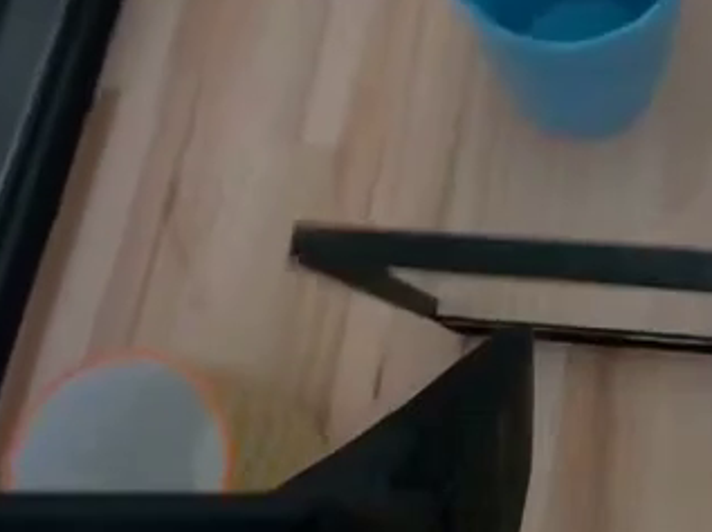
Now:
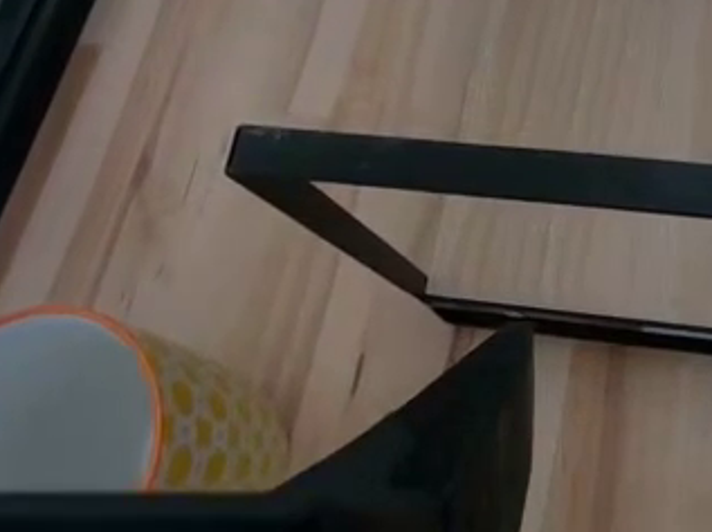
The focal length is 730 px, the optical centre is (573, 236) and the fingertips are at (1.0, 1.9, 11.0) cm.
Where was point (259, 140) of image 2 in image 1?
[316, 237]
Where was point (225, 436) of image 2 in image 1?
[276, 445]
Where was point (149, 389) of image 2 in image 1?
[217, 417]
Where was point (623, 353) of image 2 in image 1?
[612, 353]
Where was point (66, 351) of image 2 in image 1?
[139, 388]
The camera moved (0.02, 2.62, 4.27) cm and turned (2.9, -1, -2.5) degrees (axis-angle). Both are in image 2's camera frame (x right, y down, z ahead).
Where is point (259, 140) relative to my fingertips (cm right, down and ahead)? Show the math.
Same point in image 1: (316, 237)
Lens distortion: small
Without the rotation = (316, 237) rotated by (-2.9, 1, 2.5) degrees = (329, 263)
Parallax in y = 263 − 140 = 123 px
Pixels from centre = 263 − 236 = 27 px
Depth = (focal length × move down − pixels from centre × move ahead) ÷ parallax = (730 × 2.62 − 27 × 4.27) ÷ 123 = (1912.6 − 115.29) ÷ 123 = 1797.31 ÷ 123 = 14.6 cm
Right of the camera = (x − centre x) × depth ÷ focal length = (259 − 573) × 14.6 ÷ 730 = -6.3 cm
Down from the camera = (y − centre y) × depth ÷ focal length = (140 − 236) × 14.6 ÷ 730 = -1.9 cm
Offset = (right, down, depth) − fingertips = (-6.3, -1.9, 14.6) − (1.0, 1.9, 11.0) = (-7.3, -3.8, 3.6) cm
Would the fingertips close on that exact spot? no
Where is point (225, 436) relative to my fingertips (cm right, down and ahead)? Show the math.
Same point in image 1: (276, 445)
Lens distortion: small
Without the rotation = (276, 445) rotated by (-2.9, 1, 2.5) degrees = (277, 471)
Parallax in x = 277 − 225 = 52 px
Pixels from centre = 277 − 573 = -296 px
Depth = (focal length × move right − pixels from centre × move ahead) ÷ parallax = (730 × 0.02 − (-296) × 4.27) ÷ 52 = (14.6 − (-1263.92)) ÷ 52 = 1278.52 ÷ 52 = 24.6 cm
Right of the camera = (x − centre x) × depth ÷ focal length = (225 − 573) × 24.6 ÷ 730 = -11.7 cm
Down from the camera = (y − centre y) × depth ÷ focal length = (436 − 236) × 24.6 ÷ 730 = 6.7 cm
Offset = (right, down, depth) − fingertips = (-11.7, 6.7, 24.6) − (1.0, 1.9, 11.0) = (-12.7, 4.8, 13.6) cm
Would the fingertips close on that exact spot? no
